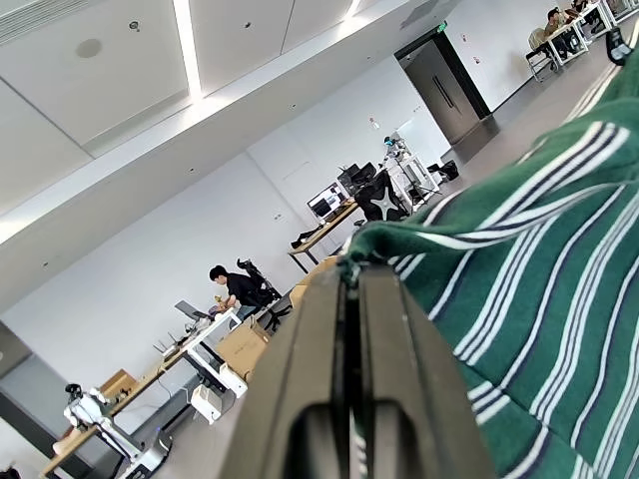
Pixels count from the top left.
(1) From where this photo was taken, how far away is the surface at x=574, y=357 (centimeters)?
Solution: 13.4
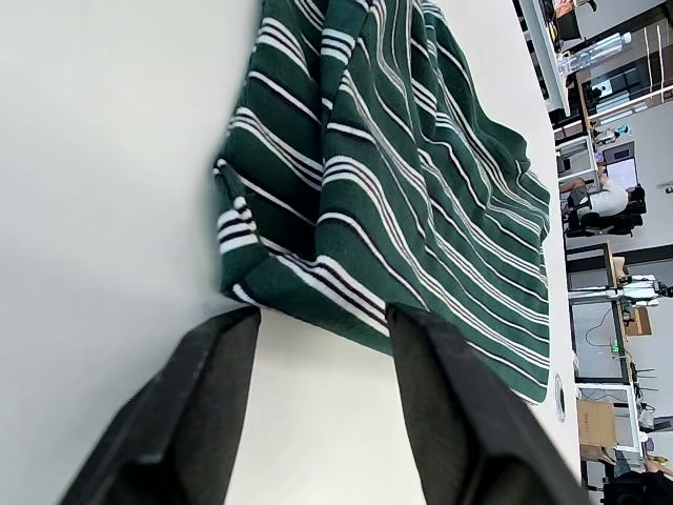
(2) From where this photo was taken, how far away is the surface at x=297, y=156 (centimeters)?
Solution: 11.3
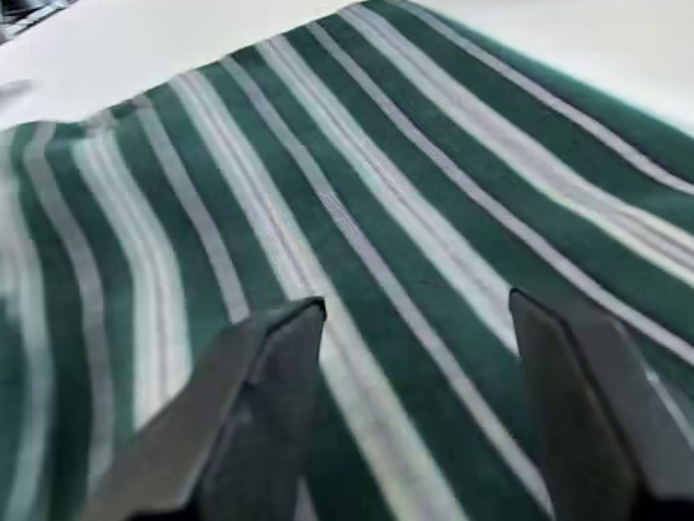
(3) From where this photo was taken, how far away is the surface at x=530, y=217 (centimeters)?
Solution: 14.5
